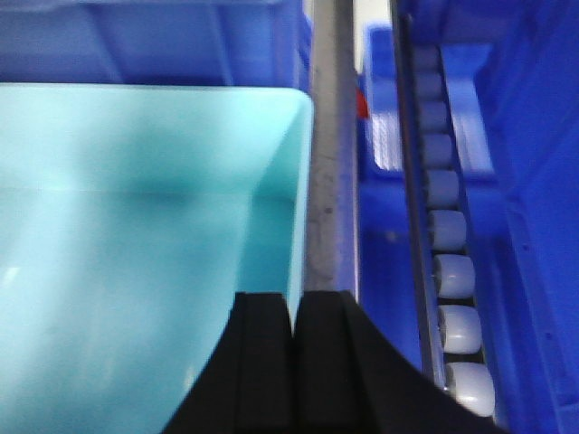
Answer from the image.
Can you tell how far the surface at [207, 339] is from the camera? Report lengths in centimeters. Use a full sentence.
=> From the viewpoint of this photo, the surface at [207, 339] is 29.4 cm away.
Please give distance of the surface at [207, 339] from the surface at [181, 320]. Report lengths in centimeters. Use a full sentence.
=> The direct distance between the surface at [207, 339] and the surface at [181, 320] works out to 2.1 cm.
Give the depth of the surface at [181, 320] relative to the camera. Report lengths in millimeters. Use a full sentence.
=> Measured from the camera, the surface at [181, 320] is 292 mm away.
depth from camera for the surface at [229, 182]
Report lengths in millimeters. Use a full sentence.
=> Relative to the camera, the surface at [229, 182] sits at a depth of 315 mm.
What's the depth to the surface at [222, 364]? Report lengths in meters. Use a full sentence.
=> The z-distance from the camera to the surface at [222, 364] is 0.084 m.
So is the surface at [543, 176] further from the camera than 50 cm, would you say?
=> No
